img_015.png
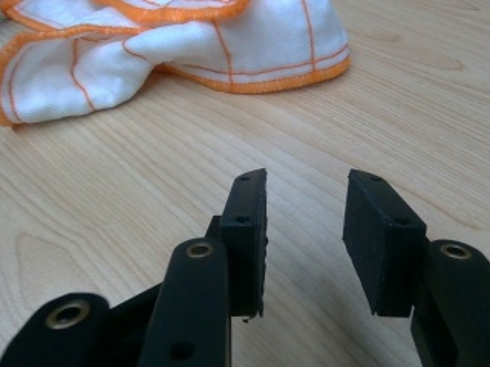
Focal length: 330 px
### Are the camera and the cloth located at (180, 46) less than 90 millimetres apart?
No

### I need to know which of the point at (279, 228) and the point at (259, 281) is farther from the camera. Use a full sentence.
Between the point at (279, 228) and the point at (259, 281), the object deeper in the scene is the point at (279, 228).

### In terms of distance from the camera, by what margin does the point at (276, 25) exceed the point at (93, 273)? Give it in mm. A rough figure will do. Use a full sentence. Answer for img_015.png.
The offset in depth of the point at (276, 25) relative to the point at (93, 273) is 25 millimetres.

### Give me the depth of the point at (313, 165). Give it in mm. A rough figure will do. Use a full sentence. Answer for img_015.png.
The point at (313, 165) has a depth from the camera of 156 millimetres.

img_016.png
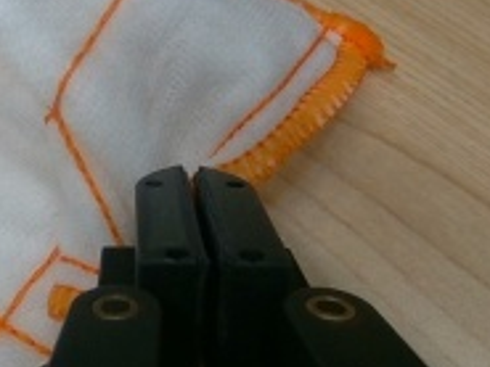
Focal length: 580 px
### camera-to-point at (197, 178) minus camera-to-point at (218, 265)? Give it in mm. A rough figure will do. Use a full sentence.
The camera's distance to the point at (197, 178) is greater than its distance to the point at (218, 265) by 20 millimetres.

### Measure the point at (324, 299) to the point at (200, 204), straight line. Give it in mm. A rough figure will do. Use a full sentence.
The 3D distance between the point at (324, 299) and the point at (200, 204) comes to 27 millimetres.

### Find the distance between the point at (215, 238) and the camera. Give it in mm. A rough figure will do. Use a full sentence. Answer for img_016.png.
The point at (215, 238) appears at a camera distance of 81 millimetres.

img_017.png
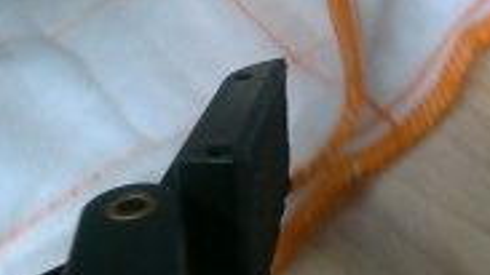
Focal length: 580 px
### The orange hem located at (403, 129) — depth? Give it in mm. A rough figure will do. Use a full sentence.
In this image, the depth of the orange hem located at (403, 129) is roughly 144 millimetres.

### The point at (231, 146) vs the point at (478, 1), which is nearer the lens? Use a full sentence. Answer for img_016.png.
Of the point at (231, 146) and the point at (478, 1), the one in front from the camera's view is the point at (231, 146).

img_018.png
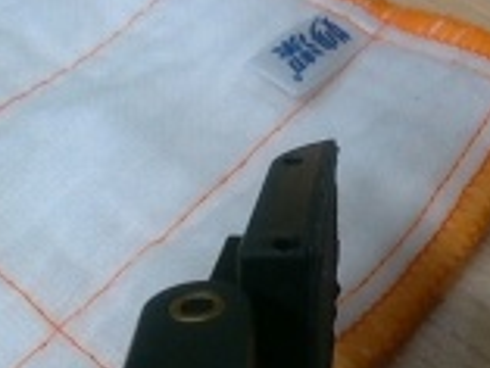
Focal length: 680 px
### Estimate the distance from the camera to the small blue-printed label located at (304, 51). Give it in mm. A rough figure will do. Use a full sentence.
The small blue-printed label located at (304, 51) sits 148 millimetres from the camera.

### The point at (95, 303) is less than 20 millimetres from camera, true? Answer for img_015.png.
No

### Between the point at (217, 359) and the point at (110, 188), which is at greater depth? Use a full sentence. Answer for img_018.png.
Comparing the point at (217, 359) with the point at (110, 188), the object at greater depth is the point at (110, 188).

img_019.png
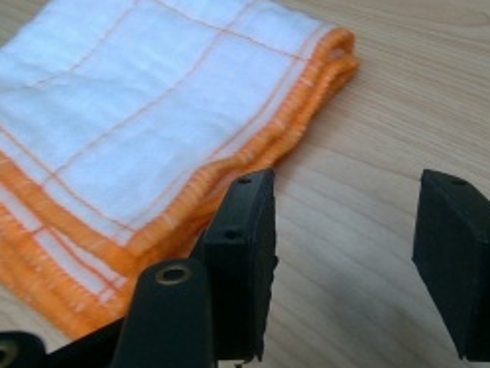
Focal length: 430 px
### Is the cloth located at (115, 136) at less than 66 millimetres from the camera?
No

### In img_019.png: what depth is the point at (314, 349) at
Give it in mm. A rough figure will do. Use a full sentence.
The camera is separated from the point at (314, 349) by 123 millimetres.

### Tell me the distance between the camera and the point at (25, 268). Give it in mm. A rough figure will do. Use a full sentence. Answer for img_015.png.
The camera's distance to the point at (25, 268) comes out to 143 millimetres.

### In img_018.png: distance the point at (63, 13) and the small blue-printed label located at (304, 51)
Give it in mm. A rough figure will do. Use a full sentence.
The vector from the point at (63, 13) to the small blue-printed label located at (304, 51) has a length of 57 millimetres.

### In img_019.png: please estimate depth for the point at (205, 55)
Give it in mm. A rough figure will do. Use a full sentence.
The point at (205, 55) appears at a camera distance of 172 millimetres.

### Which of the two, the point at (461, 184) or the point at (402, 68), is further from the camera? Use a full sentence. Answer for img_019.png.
Depth comparison of the point at (461, 184) and the point at (402, 68): the farther is the point at (402, 68).

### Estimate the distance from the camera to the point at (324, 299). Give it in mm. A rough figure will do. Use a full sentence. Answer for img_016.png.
Along the camera's viewing axis, the point at (324, 299) is 75 millimetres out.

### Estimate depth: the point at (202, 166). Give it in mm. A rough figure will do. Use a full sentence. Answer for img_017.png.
The point at (202, 166) appears at a camera distance of 69 millimetres.

